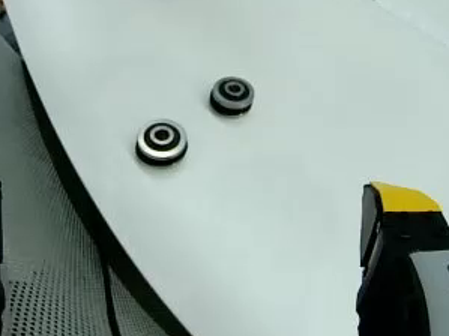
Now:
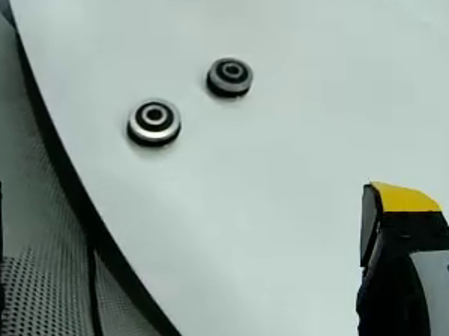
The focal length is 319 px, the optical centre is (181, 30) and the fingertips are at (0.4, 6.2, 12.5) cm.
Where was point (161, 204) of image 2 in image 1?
[172, 221]
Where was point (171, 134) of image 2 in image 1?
[179, 153]
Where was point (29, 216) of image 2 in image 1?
[41, 238]
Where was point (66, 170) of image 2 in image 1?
[78, 191]
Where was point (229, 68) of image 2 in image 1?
[231, 86]
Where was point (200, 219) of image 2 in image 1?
[210, 234]
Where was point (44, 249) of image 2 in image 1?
[58, 271]
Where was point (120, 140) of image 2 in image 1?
[130, 160]
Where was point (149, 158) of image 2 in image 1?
[158, 176]
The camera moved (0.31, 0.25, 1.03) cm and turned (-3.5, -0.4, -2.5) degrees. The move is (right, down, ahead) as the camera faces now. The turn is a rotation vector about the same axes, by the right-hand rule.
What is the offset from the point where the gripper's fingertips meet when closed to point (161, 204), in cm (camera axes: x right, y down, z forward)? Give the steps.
In image 1: (172, 221)
Lens distortion: too large to triangulate
Depth ≈ 20.8 cm
Right of the camera ≈ -1.5 cm
Down from the camera ≈ 12.8 cm
Offset = (right, down, depth) - fingertips = (-1.5, 12.8, 20.8) - (0.4, 6.2, 12.5) = (-1.9, 6.6, 8.3) cm
Between the fingers? no
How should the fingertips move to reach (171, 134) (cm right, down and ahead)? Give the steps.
In image 1: (179, 153)
Lens distortion: small
Corrected for the turn = (179, 153) rotated by (3.5, 0.4, 2.5) degrees = (176, 131)
Shift in x = 176 - 171 = 5 px, too small to triangulate
Depth ≈ 24.1 cm
Right of the camera ≈ -0.8 cm
Down from the camera ≈ 8.2 cm
Offset = (right, down, depth) - fingertips = (-0.8, 8.2, 24.1) - (0.4, 6.2, 12.5) = (-1.2, 2.0, 11.6) cm
Between the fingers? no
